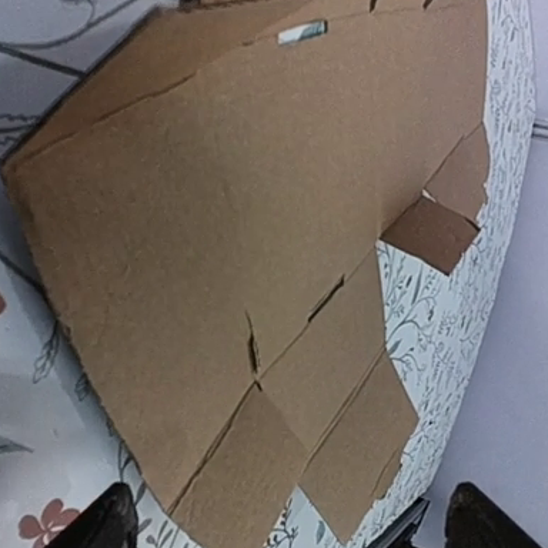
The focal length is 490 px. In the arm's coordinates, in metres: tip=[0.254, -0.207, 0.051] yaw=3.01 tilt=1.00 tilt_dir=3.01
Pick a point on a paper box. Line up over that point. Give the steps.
Paper box: pixel (210, 211)
Where the gripper would land: (151, 434)
Gap right in the image ≈ 0.037 m
Gap up in the image ≈ 0.046 m
Image right, in the arm's axes = (cos(yaw), sin(yaw)) = (cos(3.01), sin(3.01)) = (-0.991, 0.131)
Image up, in the arm's axes = (-sin(yaw), cos(yaw)) = (-0.131, -0.991)
Move = gap right × image right + gap up × image up = 0.037 × (-0.991, 0.131) + 0.046 × (-0.131, -0.991) = (-0.043, -0.041) m
Goal = tip + move = (0.254, -0.207) + (-0.043, -0.041) = (0.211, -0.248) m
Distance to move = √((-0.043)² + (-0.041)²) = 0.059 m
Already lined up (within 0.02 m)? 0.059 ≥ 0.02, so no
